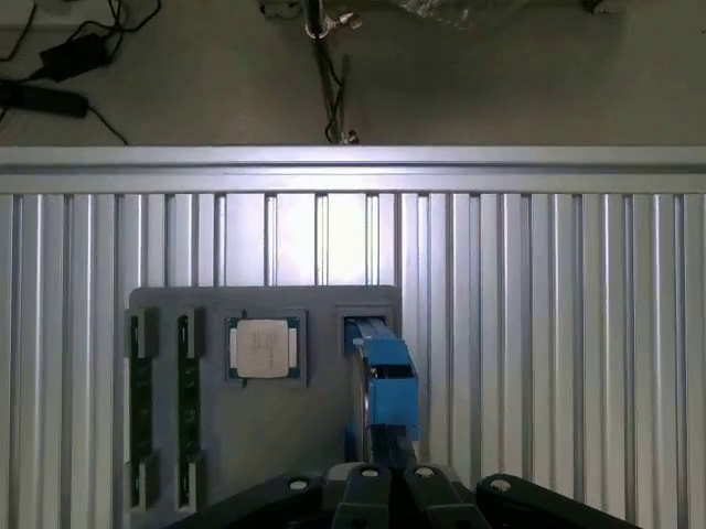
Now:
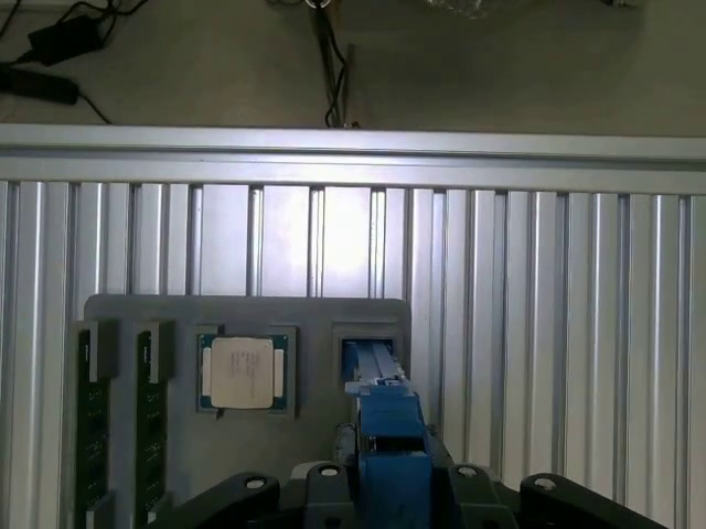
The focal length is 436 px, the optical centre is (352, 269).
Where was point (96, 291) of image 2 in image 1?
[139, 284]
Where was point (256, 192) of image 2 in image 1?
[270, 199]
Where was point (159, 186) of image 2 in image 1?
[189, 196]
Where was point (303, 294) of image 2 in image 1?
[312, 283]
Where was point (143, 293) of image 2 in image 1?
[178, 285]
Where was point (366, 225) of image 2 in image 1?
[363, 224]
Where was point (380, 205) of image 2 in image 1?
[374, 208]
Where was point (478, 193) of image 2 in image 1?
[455, 196]
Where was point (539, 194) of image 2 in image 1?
[507, 195]
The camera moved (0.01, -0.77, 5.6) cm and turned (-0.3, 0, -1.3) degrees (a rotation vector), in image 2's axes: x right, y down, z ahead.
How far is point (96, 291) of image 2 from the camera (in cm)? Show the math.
Same point in image 1: (139, 284)
Lens distortion: small
With the camera's turn undone = (139, 284) rotated by (0.3, 0, 1.3) degrees = (139, 277)
Disparity in x = 139 - 96 = 43 px
Pixels from centre = 139 - 352 = -213 px
Depth = (focal length * move right - pixels from centre * move ahead) / disparity = (436 * 0.01 - (-213) * 5.6) / 43 = (4.36 - (-1192.8)) / 43 = 1197.16 / 43 = 27.8 cm
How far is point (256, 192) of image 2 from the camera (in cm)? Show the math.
Same point in image 1: (270, 199)
Lens distortion: small
With the camera's turn undone = (270, 199) rotated by (0.3, 0, 1.3) degrees = (272, 195)
Disparity in x = 272 - 256 = 16 px
Pixels from centre = 272 - 352 = -80 px
Depth = (focal length * move right - pixels from centre * move ahead) / disparity = (436 * 0.01 - (-80) * 5.6) / 16 = (4.36 - (-448)) / 16 = 452.36 / 16 = 28.3 cm
